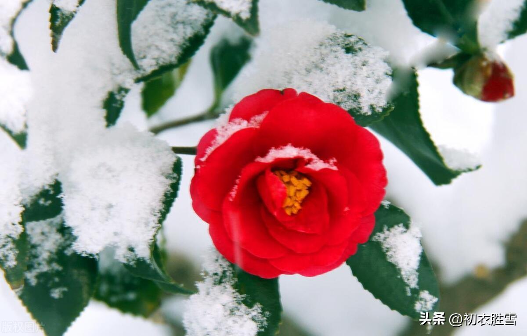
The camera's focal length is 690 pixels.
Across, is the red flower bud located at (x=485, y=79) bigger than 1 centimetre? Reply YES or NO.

YES.

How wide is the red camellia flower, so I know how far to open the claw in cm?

7.8 centimetres.

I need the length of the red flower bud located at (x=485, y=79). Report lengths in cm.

3.1 centimetres.

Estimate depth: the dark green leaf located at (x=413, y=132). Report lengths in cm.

34.9 centimetres.

